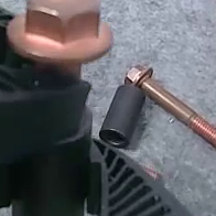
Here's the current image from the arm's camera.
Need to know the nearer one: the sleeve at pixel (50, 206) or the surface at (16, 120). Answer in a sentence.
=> The sleeve at pixel (50, 206) and the surface at (16, 120) differ in depth, and the closer of them is the surface at (16, 120).
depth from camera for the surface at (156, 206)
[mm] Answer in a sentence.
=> The camera sees the surface at (156, 206) at a depth of 105 millimeters.
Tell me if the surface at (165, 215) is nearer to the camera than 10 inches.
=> yes
